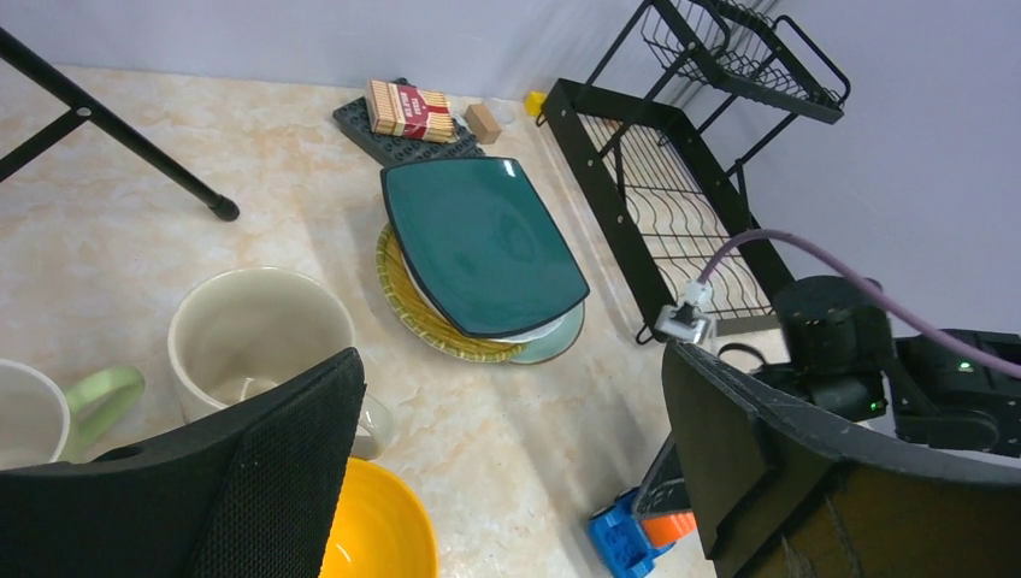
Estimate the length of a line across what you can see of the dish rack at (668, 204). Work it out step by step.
Physical size ≈ 32.8 cm
Edge pixels: (591, 75), (749, 210)
Size in pixels = √((749 - 591)² + (210 - 75)²) = 208 px
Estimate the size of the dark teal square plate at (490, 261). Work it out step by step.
Physical size ≈ 18.2 cm
Edge pixels: (436, 160), (526, 330)
Size in pixels = √((526 - 436)² + (330 - 160)²) = 192 px
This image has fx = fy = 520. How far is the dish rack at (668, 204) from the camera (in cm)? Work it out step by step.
Distance from the camera = focal length · physical size / size in pixels = 520 · 32.8 / 208 = 82.0 cm
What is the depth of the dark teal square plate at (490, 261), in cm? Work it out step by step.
Distance from the camera = focal length · physical size / size in pixels = 520 · 18.2 / 192 = 49.3 cm
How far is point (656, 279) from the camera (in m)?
0.599
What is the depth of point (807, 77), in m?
0.702
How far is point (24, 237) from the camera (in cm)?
37.7
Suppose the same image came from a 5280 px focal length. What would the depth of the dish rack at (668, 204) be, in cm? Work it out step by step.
Distance from the camera = focal length · physical size / size in pixels = 5280 · 32.8 / 208 = 832.6 cm
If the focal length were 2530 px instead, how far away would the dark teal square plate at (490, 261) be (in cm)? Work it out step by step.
Distance from the camera = focal length · physical size / size in pixels = 2530 · 18.2 / 192 = 239.8 cm
